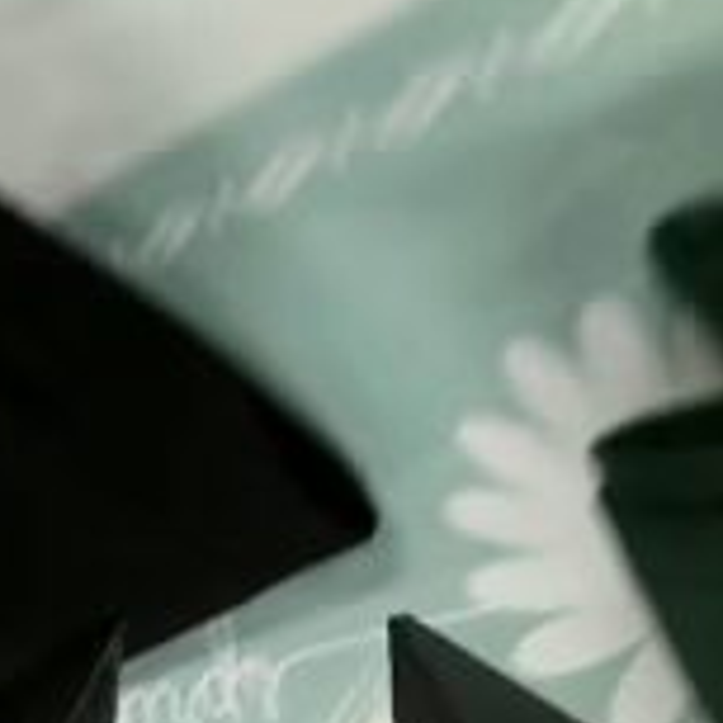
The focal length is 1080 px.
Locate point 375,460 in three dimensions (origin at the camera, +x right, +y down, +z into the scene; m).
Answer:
(0.004, 0.025, 0.278)

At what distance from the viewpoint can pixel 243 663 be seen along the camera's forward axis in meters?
0.32

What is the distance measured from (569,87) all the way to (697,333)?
5.9 cm

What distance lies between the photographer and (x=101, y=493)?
302 millimetres

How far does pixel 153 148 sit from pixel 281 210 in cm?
3.7

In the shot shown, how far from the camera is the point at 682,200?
0.779 ft

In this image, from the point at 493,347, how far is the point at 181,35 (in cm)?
10.5

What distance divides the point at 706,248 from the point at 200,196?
11.8 cm

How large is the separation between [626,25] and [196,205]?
107 millimetres

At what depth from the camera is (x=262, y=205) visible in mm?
267

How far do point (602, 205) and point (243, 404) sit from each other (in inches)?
4.00

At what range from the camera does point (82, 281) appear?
281 mm

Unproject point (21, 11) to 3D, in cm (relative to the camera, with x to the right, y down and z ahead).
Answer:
(-8.5, -8.8, 27.2)

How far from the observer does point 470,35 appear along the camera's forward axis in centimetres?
24.1

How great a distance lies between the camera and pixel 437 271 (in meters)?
0.26

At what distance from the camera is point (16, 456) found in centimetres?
30.3

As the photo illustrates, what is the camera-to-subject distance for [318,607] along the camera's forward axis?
11.76 inches

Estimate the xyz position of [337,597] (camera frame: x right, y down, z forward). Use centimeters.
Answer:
(-0.6, 6.5, 29.6)
